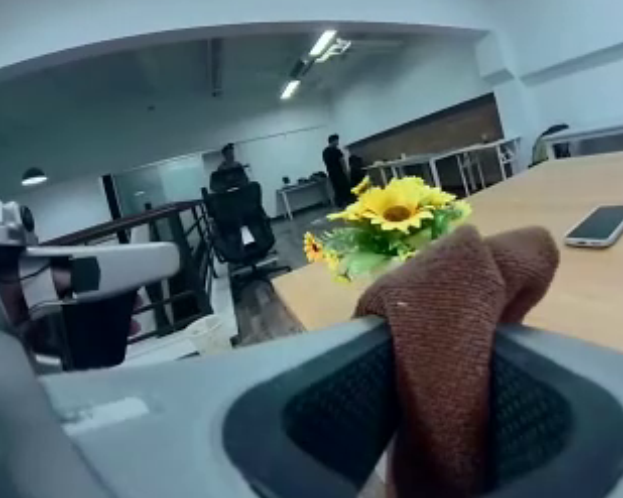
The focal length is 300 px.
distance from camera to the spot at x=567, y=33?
66.8 inches
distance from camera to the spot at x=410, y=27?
88.3 inches
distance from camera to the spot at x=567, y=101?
83.1 inches
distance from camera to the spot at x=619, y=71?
57.1 inches
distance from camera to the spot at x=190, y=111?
228.2 inches
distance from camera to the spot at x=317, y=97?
224.5 inches
